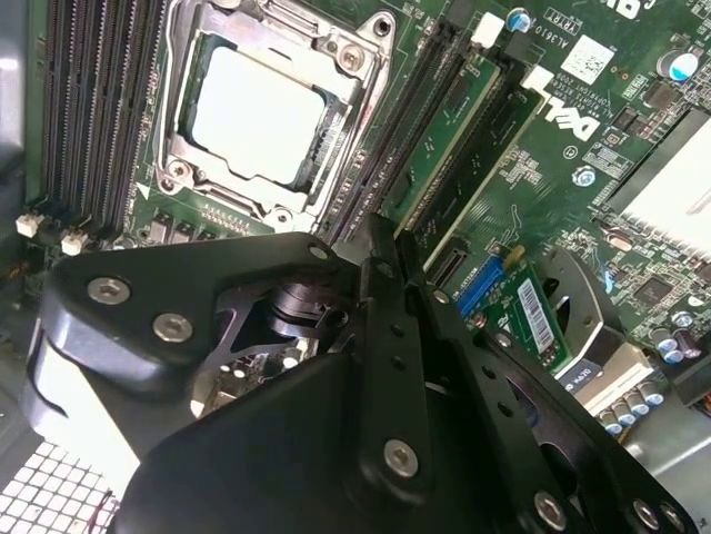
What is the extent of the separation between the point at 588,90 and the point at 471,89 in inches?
1.70

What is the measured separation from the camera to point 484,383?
9.2cm

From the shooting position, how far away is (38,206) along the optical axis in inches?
7.62

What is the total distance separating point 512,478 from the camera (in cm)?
6.9

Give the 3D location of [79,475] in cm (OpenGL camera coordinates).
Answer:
(-12.4, -9.6, -19.7)

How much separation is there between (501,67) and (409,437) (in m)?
0.12

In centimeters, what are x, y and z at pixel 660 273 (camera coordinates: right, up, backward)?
(13.2, -0.4, -18.7)

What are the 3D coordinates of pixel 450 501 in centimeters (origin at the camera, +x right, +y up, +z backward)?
(1.5, -3.7, -6.8)

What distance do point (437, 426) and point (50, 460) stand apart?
0.20 meters

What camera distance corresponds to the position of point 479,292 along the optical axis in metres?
0.19

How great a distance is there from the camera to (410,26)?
0.483 feet

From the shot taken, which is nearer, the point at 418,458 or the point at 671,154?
the point at 418,458

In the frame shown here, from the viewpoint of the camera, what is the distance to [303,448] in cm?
6.8

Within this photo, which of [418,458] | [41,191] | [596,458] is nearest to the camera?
[418,458]

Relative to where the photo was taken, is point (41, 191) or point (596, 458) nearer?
point (596, 458)

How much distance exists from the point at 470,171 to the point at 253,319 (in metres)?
0.09

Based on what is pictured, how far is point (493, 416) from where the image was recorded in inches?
3.24

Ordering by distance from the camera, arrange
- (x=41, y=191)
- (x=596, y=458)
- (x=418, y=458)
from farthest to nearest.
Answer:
1. (x=41, y=191)
2. (x=596, y=458)
3. (x=418, y=458)

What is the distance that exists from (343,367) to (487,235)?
11.9 centimetres

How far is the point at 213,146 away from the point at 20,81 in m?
0.08

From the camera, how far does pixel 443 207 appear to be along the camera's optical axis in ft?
0.54

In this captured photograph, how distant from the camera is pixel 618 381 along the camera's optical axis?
7.95 inches

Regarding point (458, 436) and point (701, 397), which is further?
point (701, 397)
